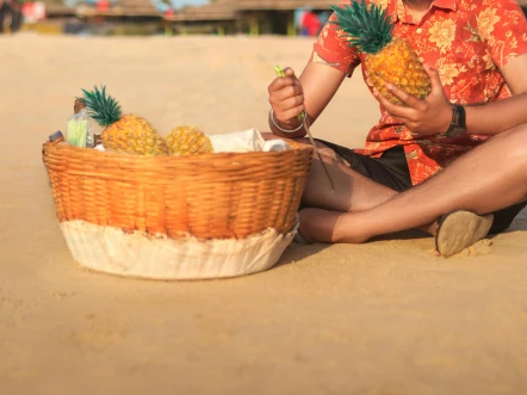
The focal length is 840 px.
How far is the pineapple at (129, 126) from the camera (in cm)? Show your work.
Edge pixels: (82, 90), (163, 155)
Real size ≈ 41.4 cm
Apparent size = √((163 − 82)² + (155 − 90)²) = 104 px
Distance = focal length × real size / apparent size = 840 × 41.4 / 104 = 334.4 cm
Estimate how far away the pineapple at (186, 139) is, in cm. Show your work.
Edge pixels: (165, 142), (209, 139)
Real size ≈ 17.9 cm
Apparent size = √((209 − 165)² + (142 − 139)²) = 44 px
Distance = focal length × real size / apparent size = 840 × 17.9 / 44 = 341.7 cm
